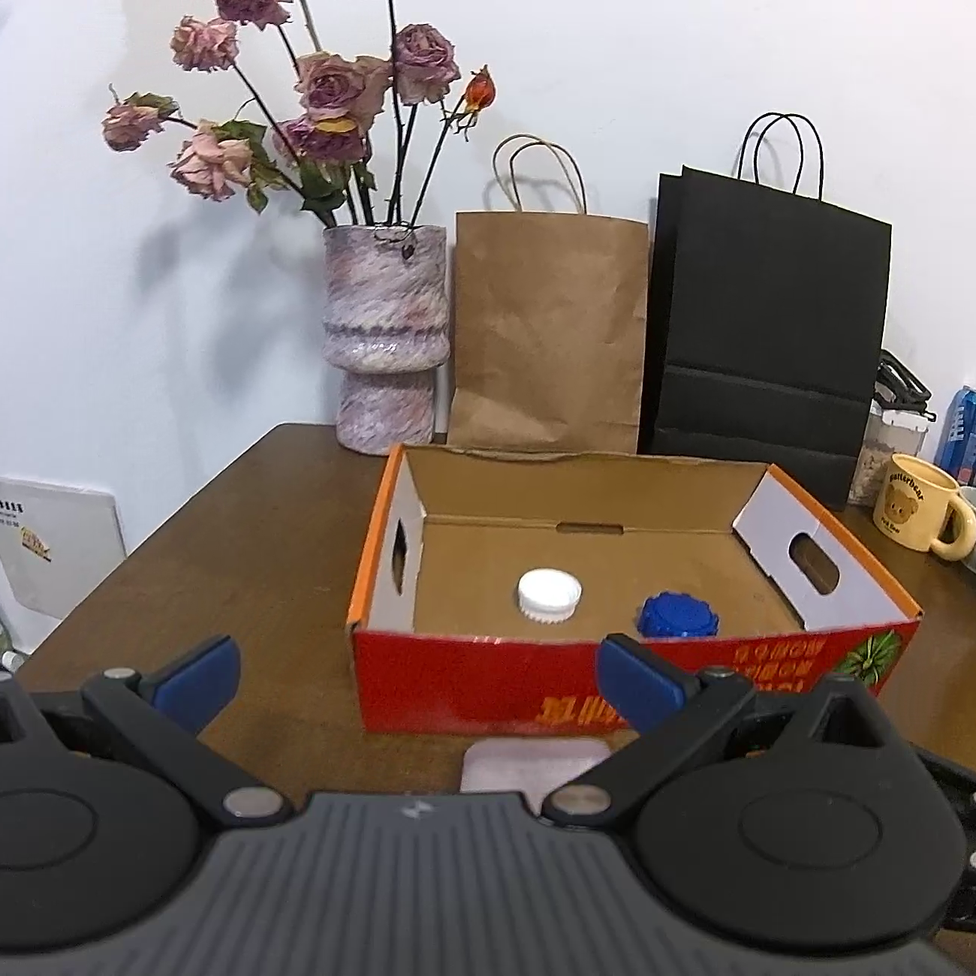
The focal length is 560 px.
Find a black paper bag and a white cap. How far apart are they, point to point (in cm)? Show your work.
Black paper bag: pixel (765, 331), depth ≈ 46.2 cm
White cap: pixel (549, 594), depth ≈ 35.4 cm
Difference in the image plane ≈ 34.6 cm
Depth difference = 46.2 - 35.4 = 10.8 cm
Straight-line distance = √(difference in the image plane² + depth difference²) = √(34.6² + 10.8²) = 36.2 cm
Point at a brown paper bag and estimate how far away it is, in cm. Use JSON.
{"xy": [547, 331], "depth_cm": 55.4}
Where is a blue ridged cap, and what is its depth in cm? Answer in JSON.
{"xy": [676, 618], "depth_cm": 32.5}
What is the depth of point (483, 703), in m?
0.25
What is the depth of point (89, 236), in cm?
65.8
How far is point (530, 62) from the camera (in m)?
0.48
